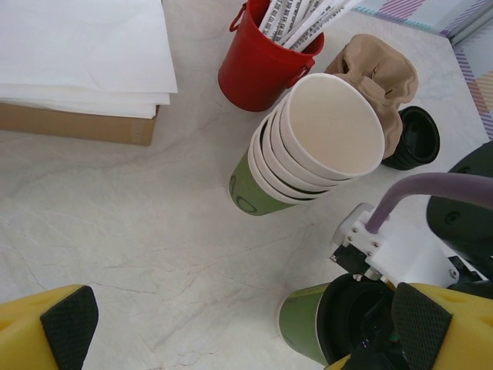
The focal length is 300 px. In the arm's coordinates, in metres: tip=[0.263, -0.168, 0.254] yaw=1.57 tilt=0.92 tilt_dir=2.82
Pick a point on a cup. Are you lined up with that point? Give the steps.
Cup: at (329, 126)
Where the gripper would land if lowered straight down: (149, 310)
Gap right in the image ~ 0.120 m
Gap up in the image ~ 0.148 m
Image right, in the arm's axes = (cos(yaw), sin(yaw)) = (cos(1.57), sin(1.57)) = (0.001, 1.000)
Image up, in the arm's axes = (-sin(yaw), cos(yaw)) = (-1.000, 0.001)
Move = gap right * image right + gap up * image up = 0.120 * (0.001, 1.000) + 0.148 * (-1.000, 0.001) = (-0.148, 0.120) m
Goal = tip + move = (0.263, -0.168) + (-0.148, 0.120) = (0.115, -0.048) m
Length of the move = sqrt((-0.148)**2 + 0.120**2) = 0.191 m
Lined up (within 0.02 m)? 0.191 >= 0.02, so no
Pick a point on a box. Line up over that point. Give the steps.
Box: at (124, 130)
Where the gripper would land if lowered straight down: (149, 310)
Gap right in the image ~ -0.049 m
Gap up in the image ~ 0.172 m
Image right, in the arm's axes = (cos(yaw), sin(yaw)) = (cos(1.57), sin(1.57)) = (0.001, 1.000)
Image up, in the arm's axes = (-sin(yaw), cos(yaw)) = (-1.000, 0.001)
Move = gap right * image right + gap up * image up = -0.049 * (0.001, 1.000) + 0.172 * (-1.000, 0.001) = (-0.172, -0.049) m
Goal = tip + move = (0.263, -0.168) + (-0.172, -0.049) = (0.091, -0.217) m
Length of the move = sqrt((-0.172)**2 + (-0.049)**2) = 0.179 m
Already lined up (within 0.02 m)? 0.179 >= 0.02, so no
